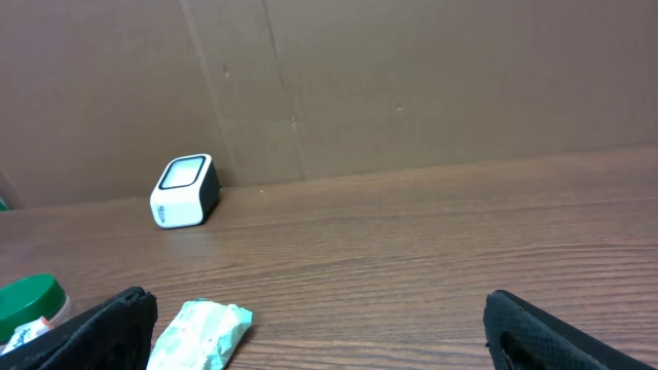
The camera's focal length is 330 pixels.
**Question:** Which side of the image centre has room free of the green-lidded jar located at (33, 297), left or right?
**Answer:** right

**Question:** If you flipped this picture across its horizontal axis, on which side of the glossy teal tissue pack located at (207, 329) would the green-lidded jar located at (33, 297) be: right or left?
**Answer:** left

